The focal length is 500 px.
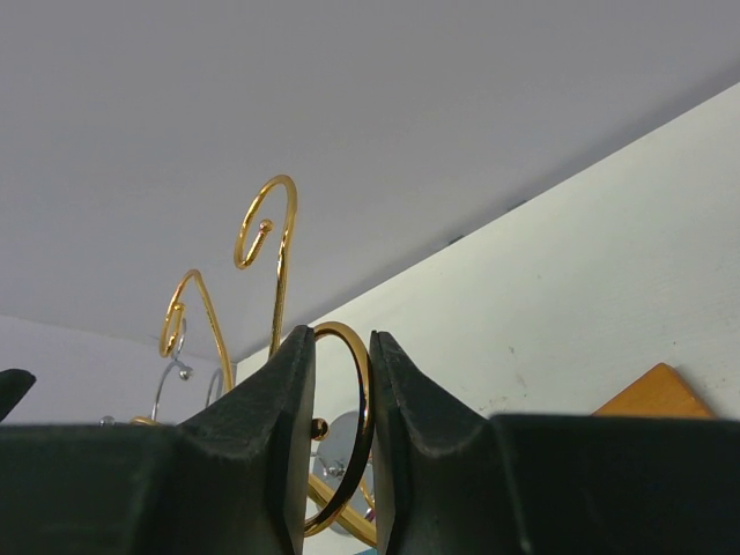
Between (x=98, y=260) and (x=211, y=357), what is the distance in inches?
14.30

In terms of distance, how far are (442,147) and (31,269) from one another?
1.881 feet

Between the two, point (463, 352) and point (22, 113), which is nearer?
point (22, 113)

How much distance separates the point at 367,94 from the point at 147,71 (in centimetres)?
18.5

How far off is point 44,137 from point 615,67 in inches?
20.52

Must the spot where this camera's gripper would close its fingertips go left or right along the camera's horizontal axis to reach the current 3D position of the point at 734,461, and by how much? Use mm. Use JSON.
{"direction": "right", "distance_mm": 32}

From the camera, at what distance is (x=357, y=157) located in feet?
1.67

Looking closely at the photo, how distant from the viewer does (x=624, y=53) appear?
1.351 feet

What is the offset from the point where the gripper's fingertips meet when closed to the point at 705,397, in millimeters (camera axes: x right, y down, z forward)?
(249, 68, 216)

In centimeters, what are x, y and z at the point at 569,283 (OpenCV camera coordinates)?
(18.9, 0.6, 48.1)

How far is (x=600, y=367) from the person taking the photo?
17.04 inches

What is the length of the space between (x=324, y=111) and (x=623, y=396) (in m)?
0.34

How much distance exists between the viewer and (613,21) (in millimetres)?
387

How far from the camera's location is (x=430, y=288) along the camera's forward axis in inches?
24.72

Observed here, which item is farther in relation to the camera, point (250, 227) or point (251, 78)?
point (250, 227)

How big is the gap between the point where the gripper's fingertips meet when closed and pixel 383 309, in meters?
0.54

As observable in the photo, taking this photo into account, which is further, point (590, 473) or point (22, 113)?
point (22, 113)

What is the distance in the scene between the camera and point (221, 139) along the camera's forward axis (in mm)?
479

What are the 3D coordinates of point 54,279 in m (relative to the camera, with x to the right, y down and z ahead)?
(-0.446, 0.002, 0.690)

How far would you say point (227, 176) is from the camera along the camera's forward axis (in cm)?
52.6

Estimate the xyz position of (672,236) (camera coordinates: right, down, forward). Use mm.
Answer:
(250, -34, 420)

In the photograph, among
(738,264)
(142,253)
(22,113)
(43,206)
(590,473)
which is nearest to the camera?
(590,473)

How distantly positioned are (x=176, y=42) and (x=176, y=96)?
0.06 metres

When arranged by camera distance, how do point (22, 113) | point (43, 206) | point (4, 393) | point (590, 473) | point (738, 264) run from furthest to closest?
point (43, 206) > point (22, 113) > point (738, 264) > point (4, 393) > point (590, 473)

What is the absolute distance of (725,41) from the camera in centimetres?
40.3

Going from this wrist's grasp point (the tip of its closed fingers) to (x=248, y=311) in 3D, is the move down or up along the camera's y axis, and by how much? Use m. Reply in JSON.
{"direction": "down", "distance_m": 0.037}

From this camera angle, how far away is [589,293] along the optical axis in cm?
46.1
